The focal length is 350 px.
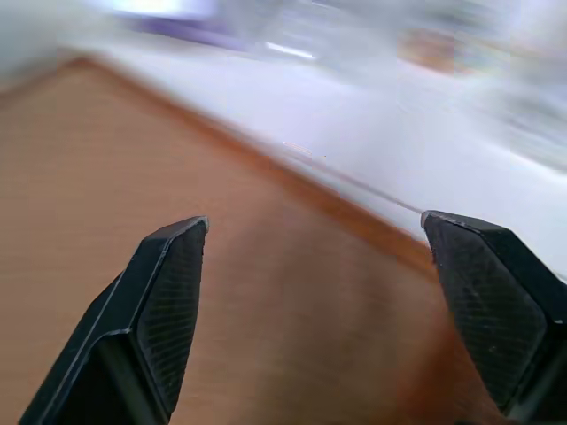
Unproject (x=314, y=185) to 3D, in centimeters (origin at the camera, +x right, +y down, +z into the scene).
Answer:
(2.2, -1.7, 22.3)

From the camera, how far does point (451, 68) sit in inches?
12.12

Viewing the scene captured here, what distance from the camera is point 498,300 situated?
0.222ft

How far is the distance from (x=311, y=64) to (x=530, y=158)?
19.4 cm

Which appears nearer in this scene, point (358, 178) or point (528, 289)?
point (528, 289)

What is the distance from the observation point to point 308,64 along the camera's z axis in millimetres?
322

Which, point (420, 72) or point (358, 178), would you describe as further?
point (420, 72)

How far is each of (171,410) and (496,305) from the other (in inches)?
2.68

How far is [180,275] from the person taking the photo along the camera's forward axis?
0.077 metres

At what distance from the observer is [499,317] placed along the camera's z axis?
68 millimetres

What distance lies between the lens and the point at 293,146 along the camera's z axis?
0.256m

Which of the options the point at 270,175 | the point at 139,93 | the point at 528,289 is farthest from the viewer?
the point at 139,93

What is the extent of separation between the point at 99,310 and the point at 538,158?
0.282 metres

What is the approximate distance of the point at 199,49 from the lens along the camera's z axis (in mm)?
347

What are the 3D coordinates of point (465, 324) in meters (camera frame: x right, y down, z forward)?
(0.043, 0.026, 0.080)

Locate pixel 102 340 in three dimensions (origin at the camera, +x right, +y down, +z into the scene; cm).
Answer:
(-2.9, 2.1, 5.6)

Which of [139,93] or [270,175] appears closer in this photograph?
[270,175]

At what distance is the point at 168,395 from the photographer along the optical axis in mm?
69

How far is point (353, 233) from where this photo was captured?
20.0cm

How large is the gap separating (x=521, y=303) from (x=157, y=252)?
6.9 cm

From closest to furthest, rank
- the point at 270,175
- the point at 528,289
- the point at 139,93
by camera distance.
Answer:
the point at 528,289, the point at 270,175, the point at 139,93

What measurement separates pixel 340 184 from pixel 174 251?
0.166 meters
